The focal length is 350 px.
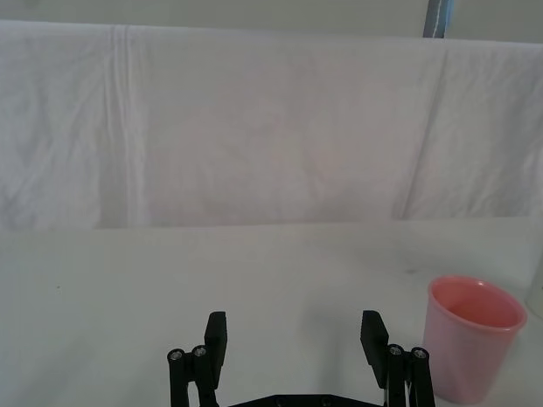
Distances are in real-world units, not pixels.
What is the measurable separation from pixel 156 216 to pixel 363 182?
1.236 feet

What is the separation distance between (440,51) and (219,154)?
391 millimetres

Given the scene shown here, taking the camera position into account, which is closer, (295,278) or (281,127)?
(295,278)

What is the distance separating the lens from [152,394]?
29.4cm

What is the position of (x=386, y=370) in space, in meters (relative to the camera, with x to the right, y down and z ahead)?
(0.047, 0.069, 0.142)

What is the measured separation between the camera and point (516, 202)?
2.283 feet

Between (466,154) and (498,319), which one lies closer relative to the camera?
(498,319)

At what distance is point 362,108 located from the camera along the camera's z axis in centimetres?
56.8

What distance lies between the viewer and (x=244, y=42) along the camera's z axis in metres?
0.501

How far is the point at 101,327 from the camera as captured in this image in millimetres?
360

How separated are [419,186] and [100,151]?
0.564m

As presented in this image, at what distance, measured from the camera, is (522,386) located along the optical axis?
30.5 centimetres

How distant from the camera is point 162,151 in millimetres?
564

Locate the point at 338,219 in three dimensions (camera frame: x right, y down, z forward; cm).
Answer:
(12.8, 3.1, 65.8)

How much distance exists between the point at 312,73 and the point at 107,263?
15.96 inches

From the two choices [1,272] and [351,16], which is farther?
[351,16]

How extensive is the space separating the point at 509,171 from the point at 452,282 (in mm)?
495

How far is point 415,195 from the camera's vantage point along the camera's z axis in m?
0.661

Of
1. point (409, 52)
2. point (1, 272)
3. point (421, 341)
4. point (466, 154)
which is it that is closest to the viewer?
point (421, 341)

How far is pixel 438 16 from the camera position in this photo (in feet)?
2.031

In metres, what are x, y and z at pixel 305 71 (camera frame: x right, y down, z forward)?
(0.052, -0.203, 0.530)

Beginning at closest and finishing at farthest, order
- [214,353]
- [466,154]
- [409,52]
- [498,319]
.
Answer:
[214,353], [498,319], [409,52], [466,154]

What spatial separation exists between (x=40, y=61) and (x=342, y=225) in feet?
1.692
